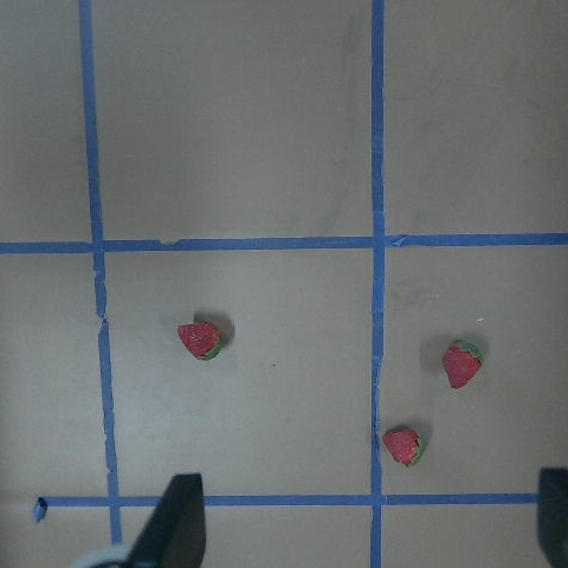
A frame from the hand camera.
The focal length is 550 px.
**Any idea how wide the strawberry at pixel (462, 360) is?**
Looks like 0.034 meters.

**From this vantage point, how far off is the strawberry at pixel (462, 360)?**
The strawberry at pixel (462, 360) sits about 0.462 meters away.

